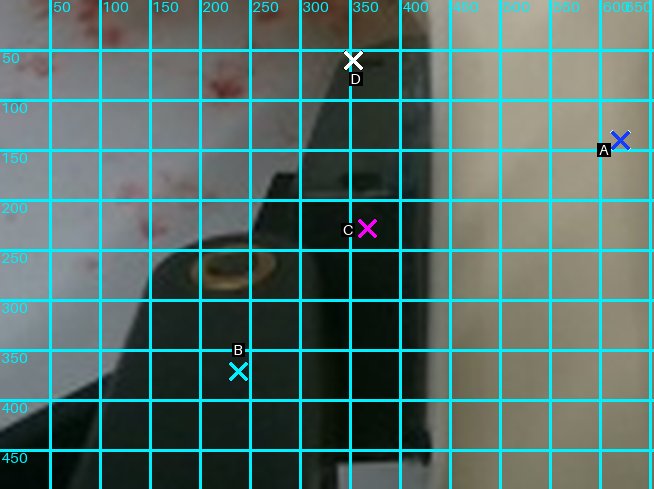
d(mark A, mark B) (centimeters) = 5.5
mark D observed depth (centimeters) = 10.2
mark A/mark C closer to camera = mark C
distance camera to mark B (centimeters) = 6.5
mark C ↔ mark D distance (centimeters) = 3.2
